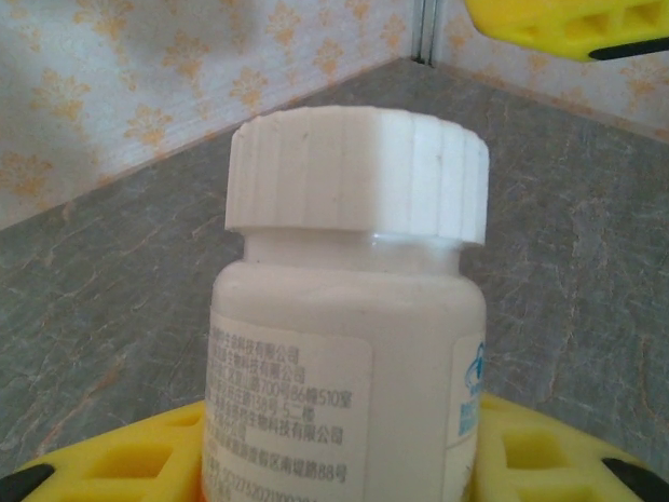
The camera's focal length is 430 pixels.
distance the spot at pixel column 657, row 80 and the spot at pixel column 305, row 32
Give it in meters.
0.456 m
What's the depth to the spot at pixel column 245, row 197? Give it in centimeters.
6.0 cm
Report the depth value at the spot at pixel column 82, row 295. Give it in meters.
0.363 m
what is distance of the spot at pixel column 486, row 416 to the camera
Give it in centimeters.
6.9 cm
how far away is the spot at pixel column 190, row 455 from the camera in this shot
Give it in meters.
0.063 m
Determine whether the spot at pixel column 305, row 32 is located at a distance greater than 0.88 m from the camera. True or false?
False
